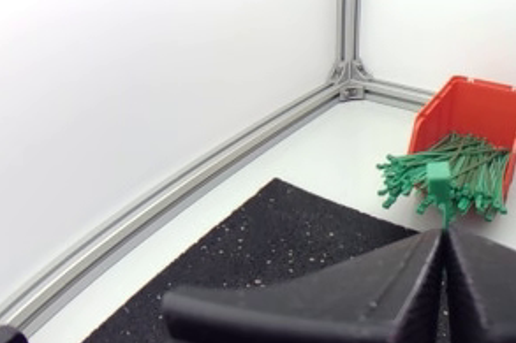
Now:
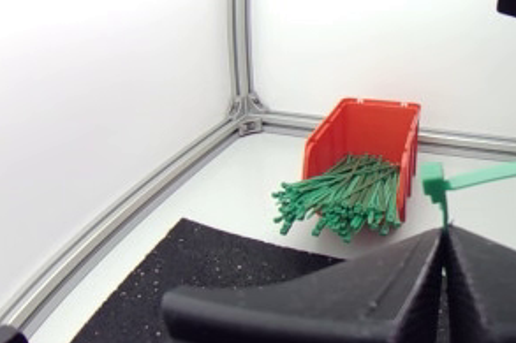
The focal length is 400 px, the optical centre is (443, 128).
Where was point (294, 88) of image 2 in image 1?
[401, 59]
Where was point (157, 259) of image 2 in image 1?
[244, 216]
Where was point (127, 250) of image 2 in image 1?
[212, 204]
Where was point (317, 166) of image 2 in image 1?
[424, 141]
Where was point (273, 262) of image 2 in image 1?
[367, 234]
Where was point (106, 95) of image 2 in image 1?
[207, 49]
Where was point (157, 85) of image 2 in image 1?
[261, 43]
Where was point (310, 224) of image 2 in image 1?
[416, 200]
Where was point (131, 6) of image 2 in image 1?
out of view
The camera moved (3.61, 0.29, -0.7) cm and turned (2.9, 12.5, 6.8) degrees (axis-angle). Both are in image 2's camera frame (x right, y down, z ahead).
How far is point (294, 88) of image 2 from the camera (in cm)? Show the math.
In image 1: (401, 59)
Lens distortion: too large to triangulate
Depth by eye ~ 82.7 cm
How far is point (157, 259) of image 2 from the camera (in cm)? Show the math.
In image 1: (244, 216)
Lens distortion: too large to triangulate
Depth by eye ~ 41.0 cm
